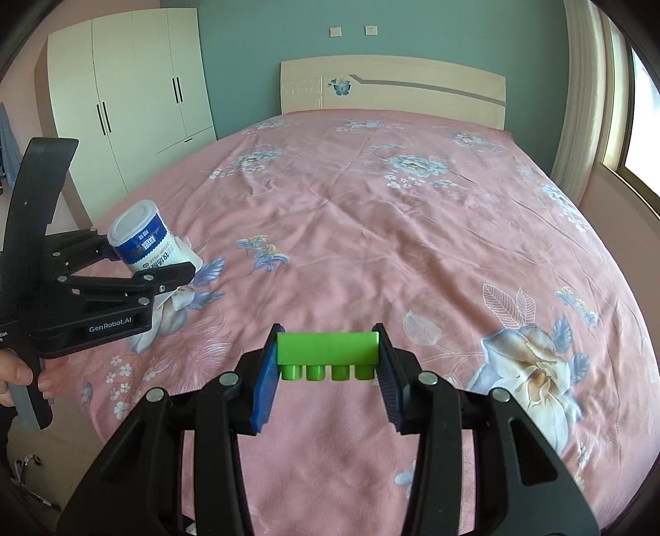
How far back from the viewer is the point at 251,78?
175.5cm

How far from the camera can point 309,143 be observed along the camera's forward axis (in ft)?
3.306

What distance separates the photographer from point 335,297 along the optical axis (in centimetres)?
37.1

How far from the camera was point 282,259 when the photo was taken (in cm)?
43.3

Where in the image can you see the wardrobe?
(132, 94)

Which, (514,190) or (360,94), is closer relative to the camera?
(514,190)

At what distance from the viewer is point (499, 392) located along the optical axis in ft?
0.209

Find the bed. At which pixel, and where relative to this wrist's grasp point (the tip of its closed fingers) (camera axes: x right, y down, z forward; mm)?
[413, 247], offset (154, -78, 311)

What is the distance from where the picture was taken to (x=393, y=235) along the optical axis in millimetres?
471

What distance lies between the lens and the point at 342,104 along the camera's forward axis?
167.3 centimetres

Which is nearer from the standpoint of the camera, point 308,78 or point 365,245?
point 365,245

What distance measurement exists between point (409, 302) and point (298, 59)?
217.1 cm

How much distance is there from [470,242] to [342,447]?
0.425 meters

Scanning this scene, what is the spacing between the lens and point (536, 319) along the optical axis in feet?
0.955

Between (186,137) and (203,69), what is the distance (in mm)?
791

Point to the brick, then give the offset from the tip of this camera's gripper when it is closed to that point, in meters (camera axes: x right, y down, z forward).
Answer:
(328, 351), offset (-0.001, -0.003, -0.027)

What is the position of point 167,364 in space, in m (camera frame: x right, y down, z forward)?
(-0.221, 0.131, 0.282)

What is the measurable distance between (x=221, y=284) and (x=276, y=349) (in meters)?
0.338

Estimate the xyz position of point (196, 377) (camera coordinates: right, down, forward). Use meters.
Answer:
(-0.168, 0.137, 0.272)
